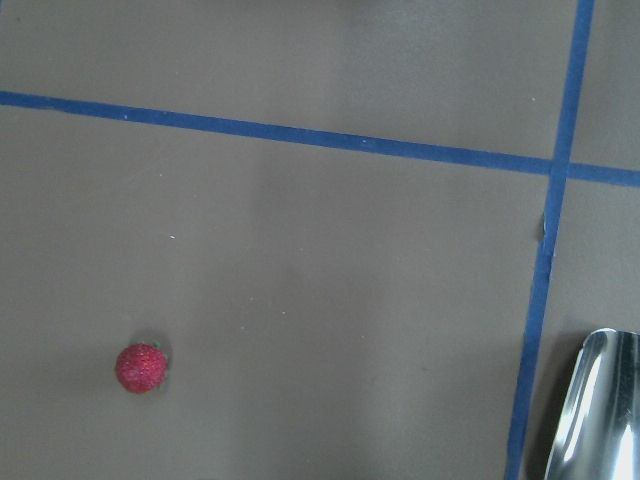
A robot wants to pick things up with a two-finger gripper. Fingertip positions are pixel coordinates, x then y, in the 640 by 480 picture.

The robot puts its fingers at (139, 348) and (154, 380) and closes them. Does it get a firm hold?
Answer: No

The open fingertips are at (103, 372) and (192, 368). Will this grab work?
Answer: Yes

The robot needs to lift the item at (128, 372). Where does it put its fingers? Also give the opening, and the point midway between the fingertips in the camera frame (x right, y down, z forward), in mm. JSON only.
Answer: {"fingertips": [[128, 329], [165, 399]], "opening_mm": 54, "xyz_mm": [-116, 84, 309]}

